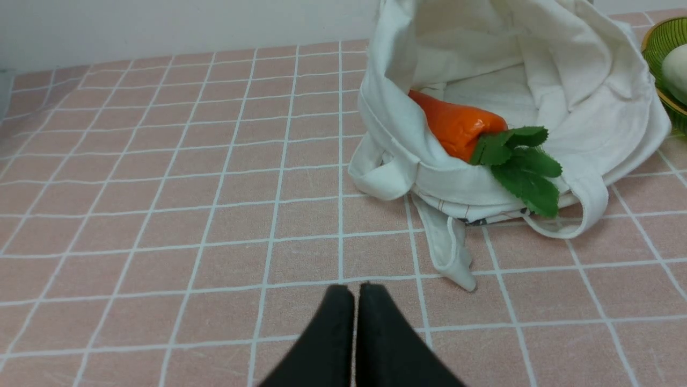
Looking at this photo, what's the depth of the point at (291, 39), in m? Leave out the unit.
0.546
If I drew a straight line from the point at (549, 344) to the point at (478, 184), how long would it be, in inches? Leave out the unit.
3.7
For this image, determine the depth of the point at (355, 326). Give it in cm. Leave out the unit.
10.2
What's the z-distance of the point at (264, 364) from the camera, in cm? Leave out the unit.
25.9
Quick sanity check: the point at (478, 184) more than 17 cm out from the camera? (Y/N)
Y
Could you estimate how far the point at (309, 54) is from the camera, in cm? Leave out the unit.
53.1
